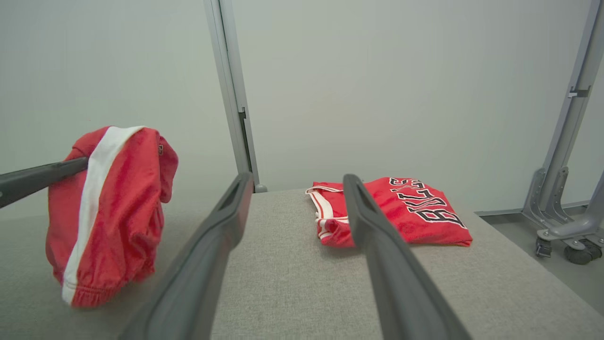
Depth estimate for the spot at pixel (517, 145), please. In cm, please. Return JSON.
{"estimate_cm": 73}
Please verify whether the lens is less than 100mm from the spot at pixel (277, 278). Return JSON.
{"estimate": false}
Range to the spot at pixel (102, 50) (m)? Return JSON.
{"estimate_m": 0.59}
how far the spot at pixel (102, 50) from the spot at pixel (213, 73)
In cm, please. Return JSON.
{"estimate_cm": 30}
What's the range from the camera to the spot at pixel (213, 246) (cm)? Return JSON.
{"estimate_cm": 7}
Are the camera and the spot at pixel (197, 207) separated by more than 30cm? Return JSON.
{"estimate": true}
